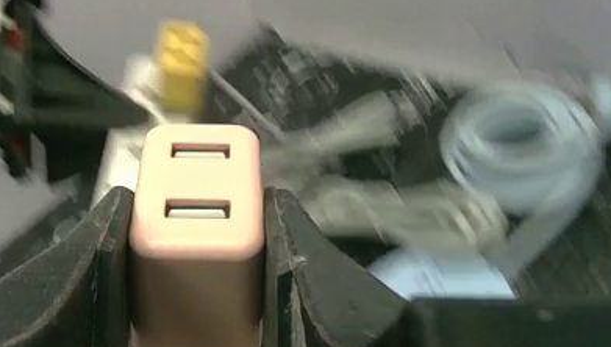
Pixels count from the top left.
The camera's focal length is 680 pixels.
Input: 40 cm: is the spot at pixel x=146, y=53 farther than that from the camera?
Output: yes
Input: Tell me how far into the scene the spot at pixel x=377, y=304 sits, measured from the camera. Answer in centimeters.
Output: That's 8.6 cm.
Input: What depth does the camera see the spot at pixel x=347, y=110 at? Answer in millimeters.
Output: Close to 700 mm.
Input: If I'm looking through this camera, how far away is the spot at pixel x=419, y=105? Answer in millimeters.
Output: 671 mm, roughly.
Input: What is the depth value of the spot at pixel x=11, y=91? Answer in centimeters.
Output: It's 40.1 cm away.
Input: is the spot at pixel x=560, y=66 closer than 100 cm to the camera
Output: yes
